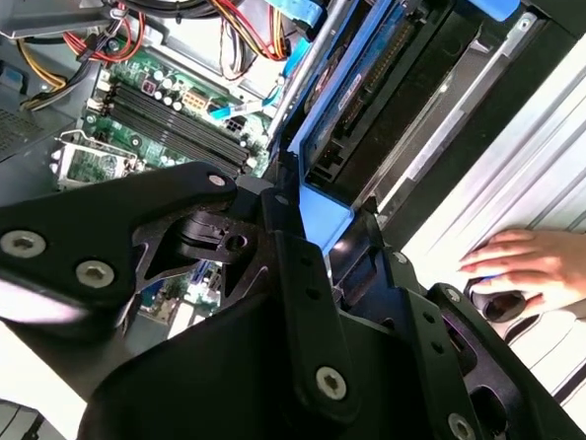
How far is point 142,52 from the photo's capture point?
1.088ft

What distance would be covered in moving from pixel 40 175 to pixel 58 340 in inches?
13.86

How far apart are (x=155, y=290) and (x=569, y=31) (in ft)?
1.404

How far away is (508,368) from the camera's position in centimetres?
9.6

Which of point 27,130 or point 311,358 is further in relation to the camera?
point 27,130

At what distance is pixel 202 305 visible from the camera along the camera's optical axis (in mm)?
471

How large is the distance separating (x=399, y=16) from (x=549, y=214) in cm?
38.4

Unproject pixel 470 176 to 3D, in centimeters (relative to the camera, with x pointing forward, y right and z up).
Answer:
(39.7, 18.2, 4.5)

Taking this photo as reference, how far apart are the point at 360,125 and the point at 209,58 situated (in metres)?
0.249

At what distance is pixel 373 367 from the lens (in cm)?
8.0

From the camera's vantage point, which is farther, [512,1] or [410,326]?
[512,1]

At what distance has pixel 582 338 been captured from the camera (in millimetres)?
500

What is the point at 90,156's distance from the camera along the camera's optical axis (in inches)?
14.84

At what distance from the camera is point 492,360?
99mm

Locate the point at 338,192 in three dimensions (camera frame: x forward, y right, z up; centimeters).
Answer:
(14.6, 1.7, 1.0)

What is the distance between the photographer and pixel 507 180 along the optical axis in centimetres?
39.8

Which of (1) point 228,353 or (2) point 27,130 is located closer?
(1) point 228,353

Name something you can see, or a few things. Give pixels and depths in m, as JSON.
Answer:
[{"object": "blue rail", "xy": [325, 217], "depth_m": 0.144}]
